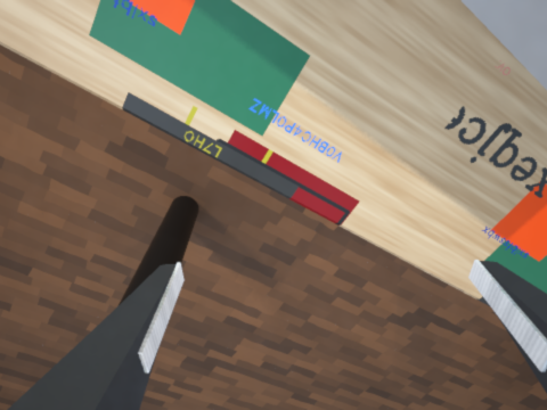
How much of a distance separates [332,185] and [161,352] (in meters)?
1.418

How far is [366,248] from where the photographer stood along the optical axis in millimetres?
1167

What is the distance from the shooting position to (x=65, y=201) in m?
1.025

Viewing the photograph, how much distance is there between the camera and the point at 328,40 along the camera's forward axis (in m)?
0.148

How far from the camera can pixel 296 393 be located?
1518 millimetres

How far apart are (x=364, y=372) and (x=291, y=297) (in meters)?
0.580

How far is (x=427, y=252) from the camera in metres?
0.205

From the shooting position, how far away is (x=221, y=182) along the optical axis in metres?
1.024

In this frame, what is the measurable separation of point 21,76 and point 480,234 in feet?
3.595

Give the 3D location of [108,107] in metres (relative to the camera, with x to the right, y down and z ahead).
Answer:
(-0.460, -0.273, 0.906)

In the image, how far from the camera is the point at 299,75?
154 millimetres

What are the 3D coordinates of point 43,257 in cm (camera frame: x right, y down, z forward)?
(-79.0, 18.2, 111.5)

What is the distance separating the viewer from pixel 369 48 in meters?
0.150

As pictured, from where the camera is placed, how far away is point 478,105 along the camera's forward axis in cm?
16.5

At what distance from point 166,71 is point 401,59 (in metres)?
0.111

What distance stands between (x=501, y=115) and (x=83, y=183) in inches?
43.04

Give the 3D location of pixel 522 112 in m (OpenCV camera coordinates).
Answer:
(0.129, -0.048, 0.168)
